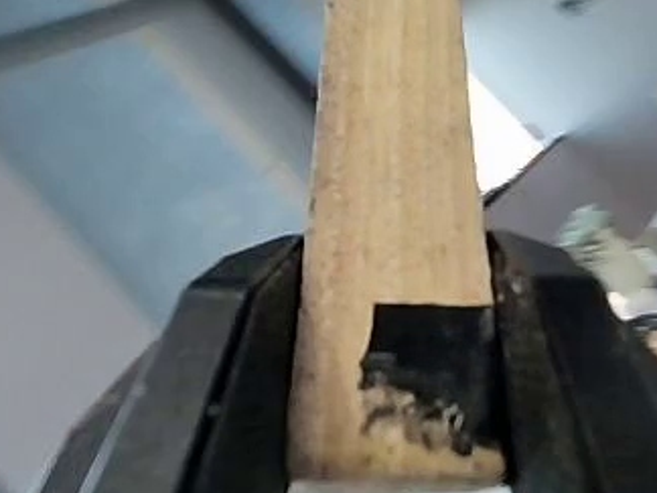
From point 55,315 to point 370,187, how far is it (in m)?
1.650

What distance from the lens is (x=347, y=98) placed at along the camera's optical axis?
0.107 metres

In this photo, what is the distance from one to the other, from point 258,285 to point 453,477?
0.107 feet

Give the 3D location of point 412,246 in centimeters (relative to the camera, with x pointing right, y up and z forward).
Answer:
(1.2, 0.0, 8.8)

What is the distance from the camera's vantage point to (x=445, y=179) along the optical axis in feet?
0.309

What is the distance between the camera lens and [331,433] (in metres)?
0.078

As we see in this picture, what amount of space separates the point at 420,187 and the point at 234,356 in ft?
0.133

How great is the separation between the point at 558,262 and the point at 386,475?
34 millimetres

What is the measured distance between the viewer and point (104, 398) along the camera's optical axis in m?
0.067

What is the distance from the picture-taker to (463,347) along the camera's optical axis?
0.259 feet

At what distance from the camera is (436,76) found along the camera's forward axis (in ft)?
0.350

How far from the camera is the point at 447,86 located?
0.345ft

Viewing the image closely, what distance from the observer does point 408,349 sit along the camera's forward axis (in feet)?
0.262

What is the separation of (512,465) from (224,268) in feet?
0.142

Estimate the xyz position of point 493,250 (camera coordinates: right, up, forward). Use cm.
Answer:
(2.4, -0.1, 8.7)

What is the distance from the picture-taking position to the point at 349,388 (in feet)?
0.260

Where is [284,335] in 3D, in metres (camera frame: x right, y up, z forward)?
(-0.005, -0.011, 0.081)
